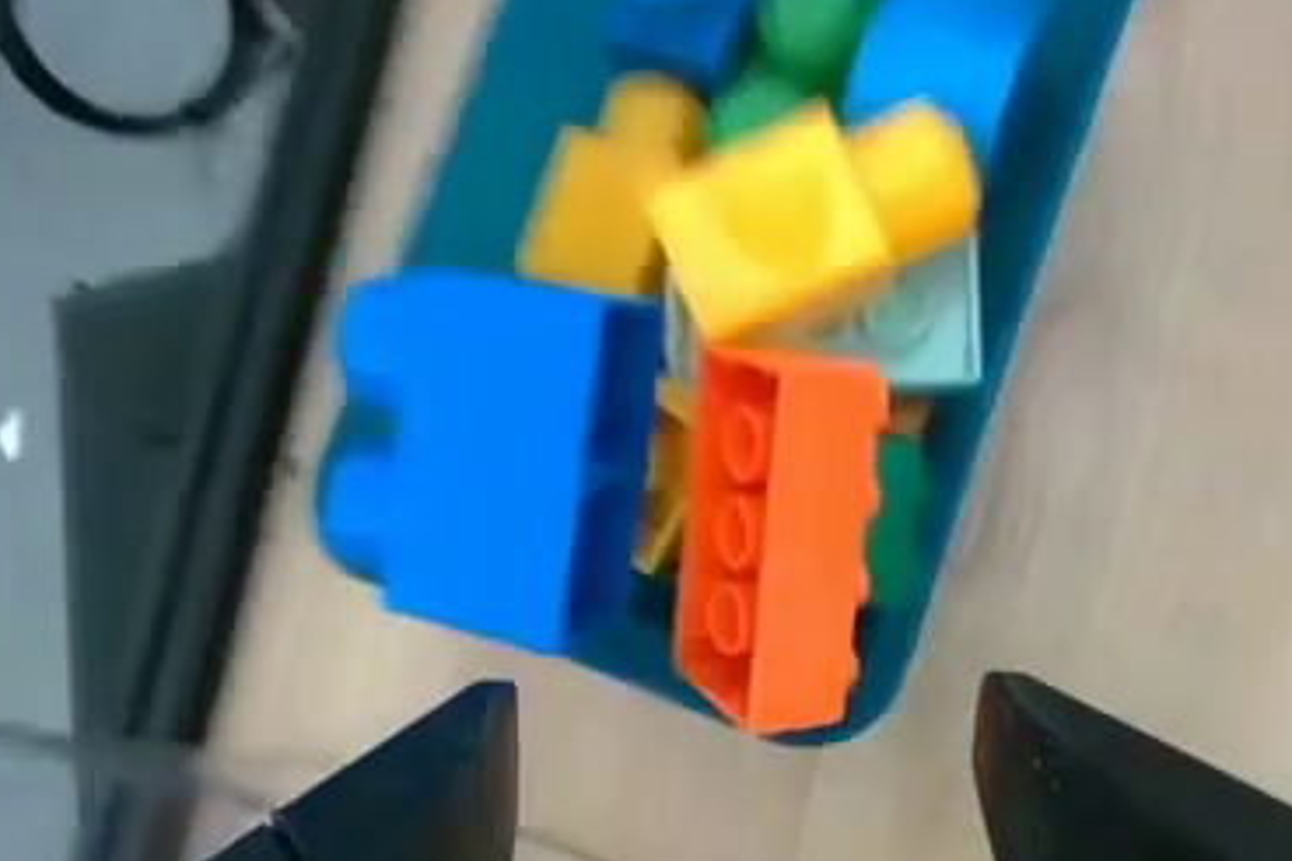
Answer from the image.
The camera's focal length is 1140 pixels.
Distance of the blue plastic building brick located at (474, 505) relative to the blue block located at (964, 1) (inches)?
Somewhere around 5.4 in.
